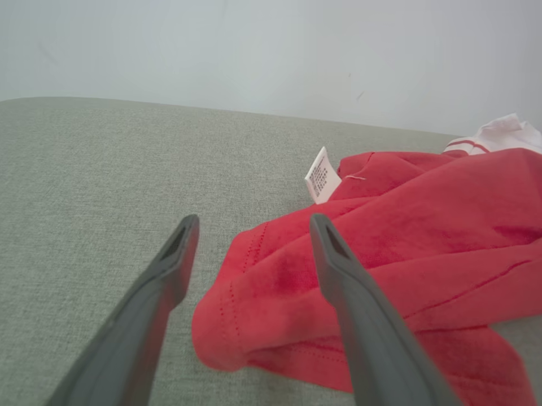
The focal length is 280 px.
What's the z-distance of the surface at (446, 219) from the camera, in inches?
It's 6.9 in away.
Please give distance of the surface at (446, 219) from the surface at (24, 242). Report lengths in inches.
approx 10.5 in
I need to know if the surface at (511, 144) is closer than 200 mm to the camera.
nope
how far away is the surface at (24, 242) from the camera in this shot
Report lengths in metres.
Estimated at 0.155 m.
